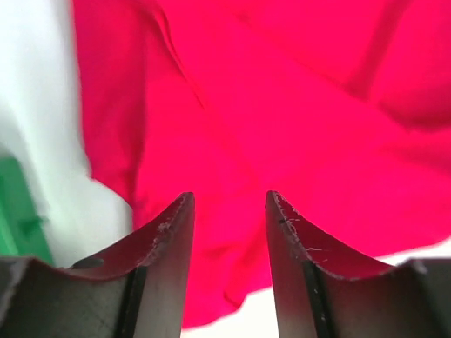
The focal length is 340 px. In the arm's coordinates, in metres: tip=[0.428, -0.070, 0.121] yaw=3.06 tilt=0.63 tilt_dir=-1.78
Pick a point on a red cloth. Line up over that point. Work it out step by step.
Red cloth: pixel (333, 77)
Where the gripper would land: (215, 146)
Error right in the image ~ 0.085 m
Error up in the image ~ 0.048 m
Image right, in the arm's axes = (cos(yaw), sin(yaw)) = (cos(3.06), sin(3.06)) = (-0.997, 0.082)
Image up, in the arm's axes = (-sin(yaw), cos(yaw)) = (-0.082, -0.997)
Move = error right * image right + error up * image up = 0.085 * (-0.997, 0.082) + 0.048 * (-0.082, -0.997) = (-0.089, -0.041) m
New position = tip + move = (0.428, -0.070) + (-0.089, -0.041) = (0.339, -0.111) m
Length of the move = sqrt((-0.089)**2 + (-0.041)**2) = 0.098 m
Lined up before the move (within 0.02 m)? 0.098 >= 0.02, so no
